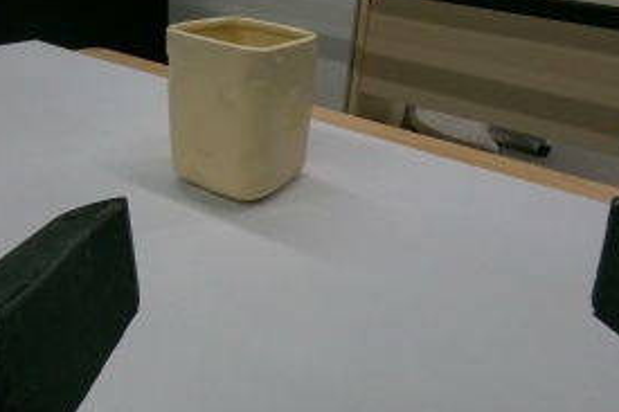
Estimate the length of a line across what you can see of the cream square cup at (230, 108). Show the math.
Physical size ≈ 9.4 cm
Edges: (169, 108), (309, 108)
Size in pixels = 309 − 169 = 140 px
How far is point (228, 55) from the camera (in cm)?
28.8
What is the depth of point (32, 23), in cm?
130.4
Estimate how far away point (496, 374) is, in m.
0.224
